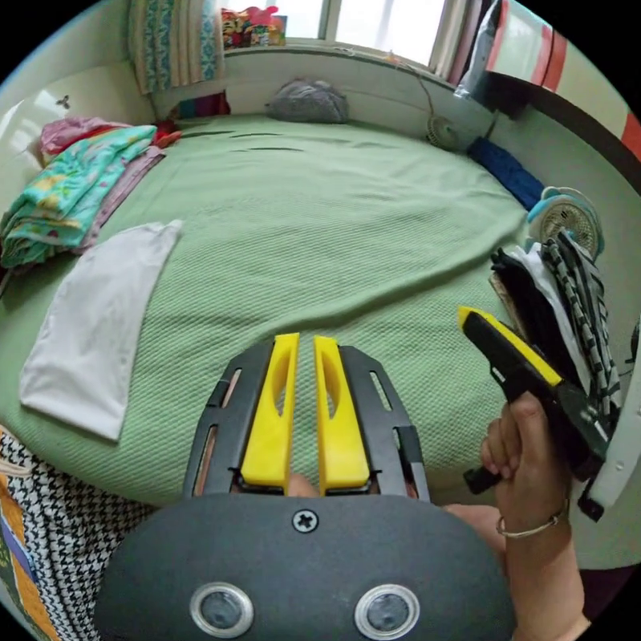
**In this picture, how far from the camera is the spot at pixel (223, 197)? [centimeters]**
The spot at pixel (223, 197) sits about 43.5 centimeters away.

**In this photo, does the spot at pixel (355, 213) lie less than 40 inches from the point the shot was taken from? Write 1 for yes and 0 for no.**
1

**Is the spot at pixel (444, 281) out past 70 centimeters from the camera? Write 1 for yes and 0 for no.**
0

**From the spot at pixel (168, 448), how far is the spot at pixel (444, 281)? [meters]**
About 0.492 meters, straight-line.

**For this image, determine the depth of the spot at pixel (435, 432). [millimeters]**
Its depth is about 249 millimeters.

